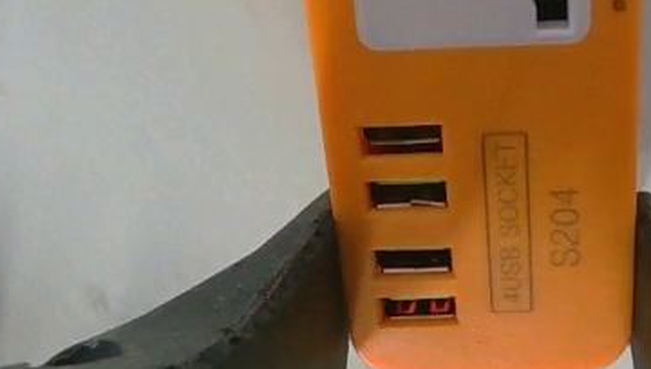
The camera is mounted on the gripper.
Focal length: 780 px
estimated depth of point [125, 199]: 17.5 cm.
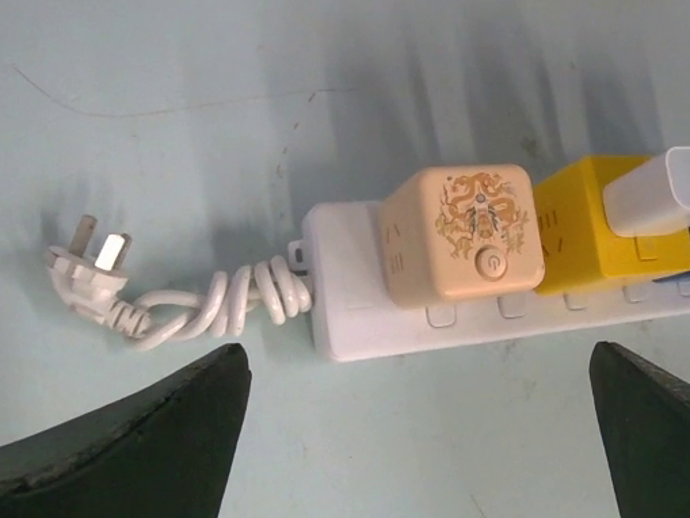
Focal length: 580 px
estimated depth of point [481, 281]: 23.8 cm.
